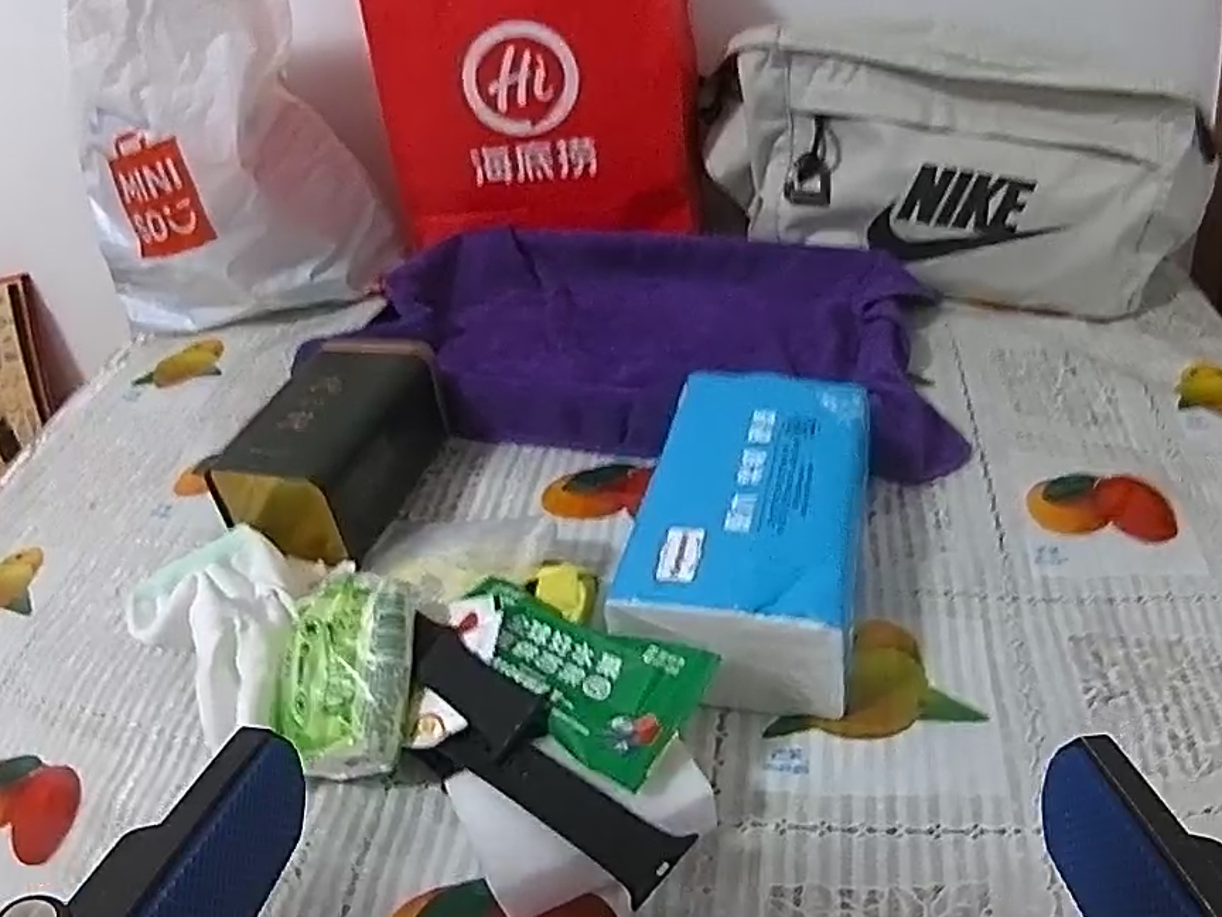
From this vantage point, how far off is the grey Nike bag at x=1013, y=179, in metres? roughly 0.531 m
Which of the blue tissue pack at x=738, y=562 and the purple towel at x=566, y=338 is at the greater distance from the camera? the purple towel
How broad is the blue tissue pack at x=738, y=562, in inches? roughly 3.5 in
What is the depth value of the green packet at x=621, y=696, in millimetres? roughly 298 mm
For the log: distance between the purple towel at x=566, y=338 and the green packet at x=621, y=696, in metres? roughly 0.326 m
